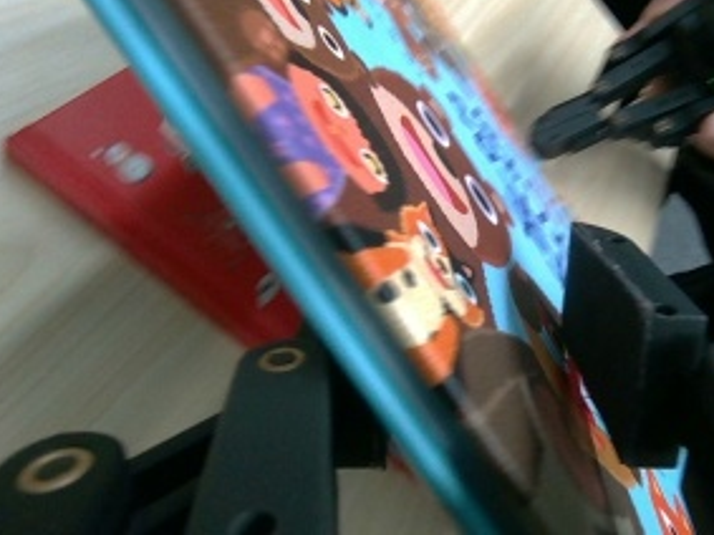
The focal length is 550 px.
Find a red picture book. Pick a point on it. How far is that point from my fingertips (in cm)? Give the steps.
Where the fingertips would meet: pixel (486, 263), depth ≈ 11.2 cm
Red picture book: pixel (99, 150), depth ≈ 16.9 cm
Ahead = object depth − fingertip depth = 16.9 − 11.2 = 5.7 cm
Right of the fingertips ≈ -11.5 cm
Down from the fingertips ≈ -3.2 cm
Total distance = √(ahead² + right² + down²) = √(5.7² + (-11.5)² + (-3.2)²) = 13.2 cm
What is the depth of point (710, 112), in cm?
28.1
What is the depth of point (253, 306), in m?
0.180
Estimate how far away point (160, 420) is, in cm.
16.1
